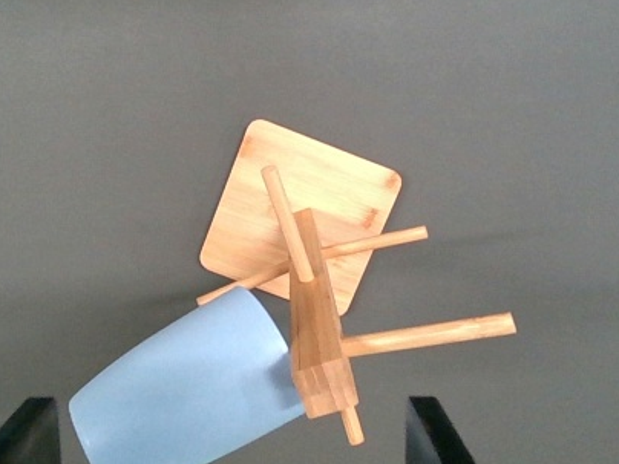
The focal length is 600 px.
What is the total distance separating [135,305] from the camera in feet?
2.032

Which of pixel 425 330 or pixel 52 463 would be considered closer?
pixel 52 463

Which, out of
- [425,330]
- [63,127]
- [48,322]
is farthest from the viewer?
[48,322]

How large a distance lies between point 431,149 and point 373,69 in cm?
9.8

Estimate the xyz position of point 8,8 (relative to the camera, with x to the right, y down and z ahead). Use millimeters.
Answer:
(-293, -218, 545)

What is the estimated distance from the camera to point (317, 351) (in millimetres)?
287

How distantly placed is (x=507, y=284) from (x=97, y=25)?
49.2 centimetres

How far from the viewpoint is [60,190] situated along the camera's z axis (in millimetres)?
587

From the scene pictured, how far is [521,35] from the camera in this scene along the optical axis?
582mm

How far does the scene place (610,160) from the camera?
2.017ft

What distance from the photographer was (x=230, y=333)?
30.3 centimetres

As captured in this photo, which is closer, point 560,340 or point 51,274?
point 51,274

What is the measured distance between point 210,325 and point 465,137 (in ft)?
1.263

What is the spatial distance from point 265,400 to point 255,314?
1.70 inches

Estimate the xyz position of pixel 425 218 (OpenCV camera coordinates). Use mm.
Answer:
(117, -15, 617)

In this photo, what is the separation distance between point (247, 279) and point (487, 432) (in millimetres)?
320

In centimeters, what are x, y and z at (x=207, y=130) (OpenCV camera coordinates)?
(-10.2, -10.1, 58.3)

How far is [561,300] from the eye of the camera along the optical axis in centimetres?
64.5

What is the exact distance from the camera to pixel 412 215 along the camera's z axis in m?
0.615

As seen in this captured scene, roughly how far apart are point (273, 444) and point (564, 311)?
0.344 meters

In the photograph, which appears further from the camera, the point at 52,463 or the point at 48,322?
the point at 48,322

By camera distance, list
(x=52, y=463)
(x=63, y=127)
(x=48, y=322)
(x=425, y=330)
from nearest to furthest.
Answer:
(x=52, y=463), (x=425, y=330), (x=63, y=127), (x=48, y=322)

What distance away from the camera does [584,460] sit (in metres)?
0.689
